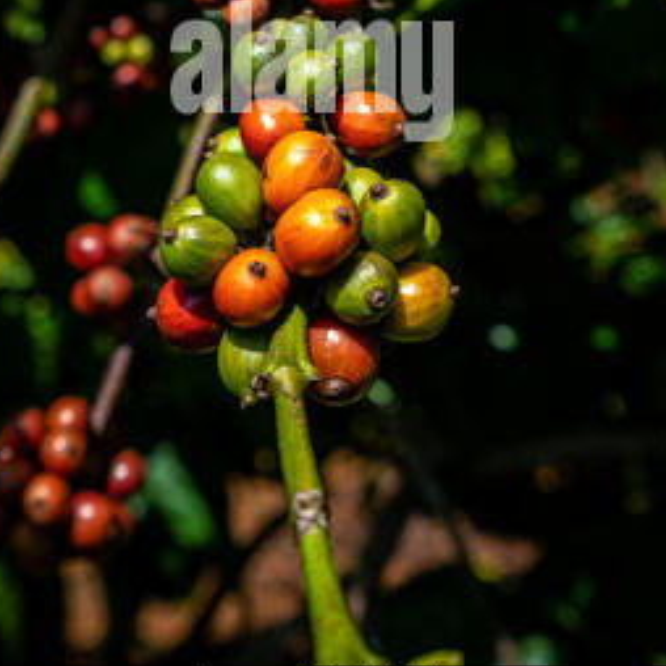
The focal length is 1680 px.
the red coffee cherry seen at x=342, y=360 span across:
10 mm.
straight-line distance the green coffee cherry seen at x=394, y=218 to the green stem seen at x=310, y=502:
48 mm.
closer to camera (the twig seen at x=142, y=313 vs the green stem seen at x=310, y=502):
The green stem.
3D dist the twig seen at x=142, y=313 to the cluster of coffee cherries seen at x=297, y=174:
84 mm.
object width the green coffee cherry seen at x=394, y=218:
13 mm.
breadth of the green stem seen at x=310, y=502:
5 mm.
